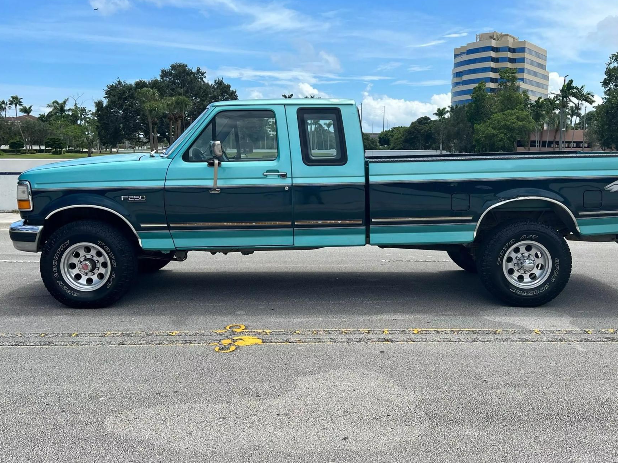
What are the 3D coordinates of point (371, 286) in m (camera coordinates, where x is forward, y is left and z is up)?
(7.02, -0.73, -0.65)

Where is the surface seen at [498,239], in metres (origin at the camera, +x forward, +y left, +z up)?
(6.01, -1.92, -0.09)

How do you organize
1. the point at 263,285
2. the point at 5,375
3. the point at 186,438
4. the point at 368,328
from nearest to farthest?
1. the point at 186,438
2. the point at 5,375
3. the point at 368,328
4. the point at 263,285

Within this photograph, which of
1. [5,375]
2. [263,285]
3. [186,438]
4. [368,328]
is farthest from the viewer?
[263,285]

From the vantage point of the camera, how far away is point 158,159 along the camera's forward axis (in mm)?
5972

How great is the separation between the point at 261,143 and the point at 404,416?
127 inches

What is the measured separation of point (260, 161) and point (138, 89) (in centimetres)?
7375

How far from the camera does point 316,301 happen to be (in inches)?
249

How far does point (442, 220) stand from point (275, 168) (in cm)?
176

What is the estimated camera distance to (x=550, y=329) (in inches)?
212

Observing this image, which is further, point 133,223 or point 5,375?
point 133,223

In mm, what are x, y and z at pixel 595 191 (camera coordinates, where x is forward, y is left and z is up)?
(5949, -2901, 408)

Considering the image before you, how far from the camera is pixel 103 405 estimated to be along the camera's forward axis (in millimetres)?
3886

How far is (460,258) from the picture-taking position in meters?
7.74

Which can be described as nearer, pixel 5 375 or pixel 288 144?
pixel 5 375

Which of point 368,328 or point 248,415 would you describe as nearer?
point 248,415

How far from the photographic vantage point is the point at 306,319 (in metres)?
5.70

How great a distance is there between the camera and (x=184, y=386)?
13.7ft

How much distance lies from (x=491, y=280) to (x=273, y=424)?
3.26 meters

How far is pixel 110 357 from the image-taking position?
4.75 metres

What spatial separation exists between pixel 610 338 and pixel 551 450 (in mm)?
2286

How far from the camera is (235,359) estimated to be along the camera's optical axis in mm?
4663

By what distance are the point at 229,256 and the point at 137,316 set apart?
3.43 meters
